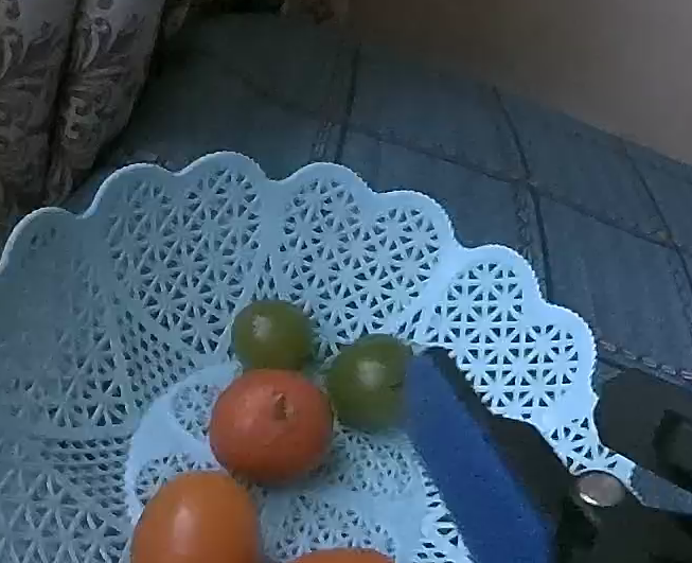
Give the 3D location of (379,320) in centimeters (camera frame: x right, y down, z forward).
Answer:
(1.4, 1.6, 26.3)

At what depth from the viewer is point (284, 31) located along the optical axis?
48.0cm

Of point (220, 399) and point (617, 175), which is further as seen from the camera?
point (617, 175)

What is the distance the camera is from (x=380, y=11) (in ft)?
3.712

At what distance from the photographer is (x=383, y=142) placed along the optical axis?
39.5cm

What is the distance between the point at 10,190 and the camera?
25.2cm

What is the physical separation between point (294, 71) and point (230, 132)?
11.3 cm

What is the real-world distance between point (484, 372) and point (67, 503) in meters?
0.157

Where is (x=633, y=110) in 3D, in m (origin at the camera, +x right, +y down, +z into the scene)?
(0.589, -0.303, 1.180)

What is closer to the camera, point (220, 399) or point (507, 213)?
point (220, 399)

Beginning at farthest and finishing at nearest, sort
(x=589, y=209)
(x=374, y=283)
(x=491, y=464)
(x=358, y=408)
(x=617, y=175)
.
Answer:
(x=617, y=175), (x=589, y=209), (x=374, y=283), (x=358, y=408), (x=491, y=464)

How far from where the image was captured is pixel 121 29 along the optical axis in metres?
0.231

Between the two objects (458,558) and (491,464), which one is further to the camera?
(458,558)

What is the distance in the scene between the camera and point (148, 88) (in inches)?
13.31

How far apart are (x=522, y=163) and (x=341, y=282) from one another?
0.226m

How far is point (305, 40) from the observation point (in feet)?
1.591

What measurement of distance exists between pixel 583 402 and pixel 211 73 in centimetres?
28.1

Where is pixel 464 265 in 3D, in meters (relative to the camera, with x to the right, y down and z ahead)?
(0.048, -0.005, 0.260)

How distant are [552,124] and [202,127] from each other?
12.67 inches

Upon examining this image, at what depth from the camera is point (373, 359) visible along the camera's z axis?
0.231m

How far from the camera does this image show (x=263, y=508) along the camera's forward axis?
20.3 cm

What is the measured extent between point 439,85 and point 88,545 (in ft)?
1.416

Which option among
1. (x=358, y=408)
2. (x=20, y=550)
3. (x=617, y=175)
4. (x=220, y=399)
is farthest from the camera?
(x=617, y=175)
